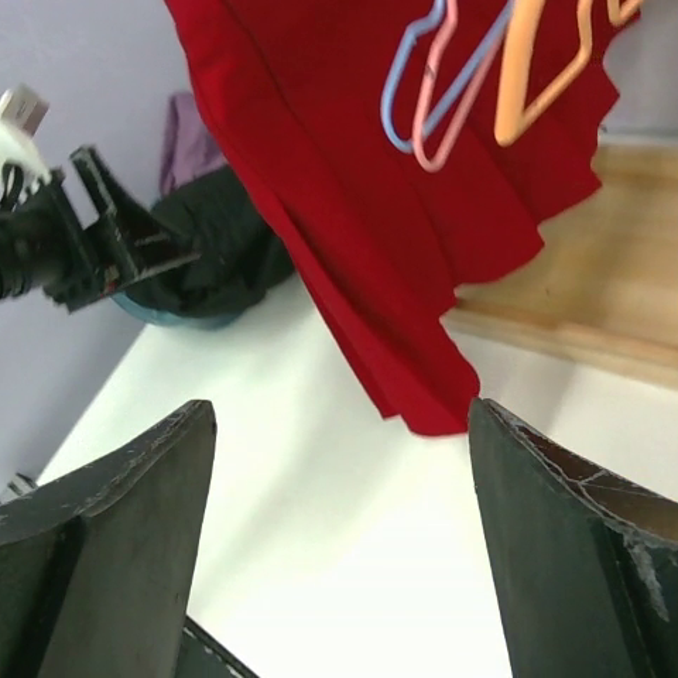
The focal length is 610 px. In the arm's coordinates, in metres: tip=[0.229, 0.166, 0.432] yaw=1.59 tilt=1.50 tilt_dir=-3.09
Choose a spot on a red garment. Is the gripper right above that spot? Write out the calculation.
Red garment: pixel (396, 233)
Where the gripper would land: (585, 648)
Offset right in the image ~ -0.053 m
Offset up in the image ~ 0.263 m
Image right, in the arm's axes = (cos(yaw), sin(yaw)) = (cos(1.59), sin(1.59)) = (-0.019, 1.000)
Image up, in the arm's axes = (-sin(yaw), cos(yaw)) = (-1.000, -0.019)
Move = offset right * image right + offset up * image up = -0.053 * (-0.019, 1.000) + 0.263 * (-1.000, -0.019) = (-0.262, -0.058) m
Target = tip + move = (0.229, 0.166) + (-0.262, -0.058) = (-0.033, 0.108) m
Length of the move = sqrt((-0.262)**2 + (-0.058)**2) = 0.268 m
Lined up (within 0.02 m)? 0.268 >= 0.02, so no
